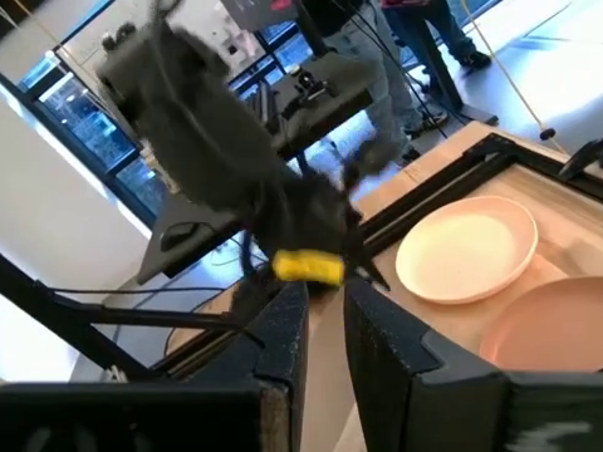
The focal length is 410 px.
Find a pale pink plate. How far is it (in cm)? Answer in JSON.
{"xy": [467, 249], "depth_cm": 56.2}
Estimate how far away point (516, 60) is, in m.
2.673
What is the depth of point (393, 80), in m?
2.404
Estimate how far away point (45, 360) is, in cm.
290.1
